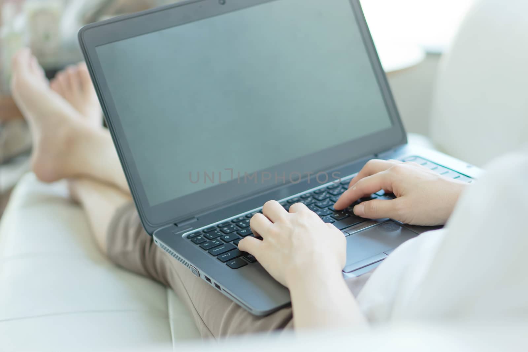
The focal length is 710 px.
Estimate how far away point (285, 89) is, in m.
0.86
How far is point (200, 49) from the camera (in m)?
0.82
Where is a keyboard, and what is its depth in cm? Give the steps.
Location: (311, 198)
Edges: (192, 242), (469, 177)
Apparent size = sqrt((469 - 192)^2 + (242 - 177)^2) = 285 px
Real size ≈ 31.0 cm
Distance = focal length * real size / apparent size = 710 * 31.0 / 285 = 77.2 cm
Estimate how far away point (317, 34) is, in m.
0.88
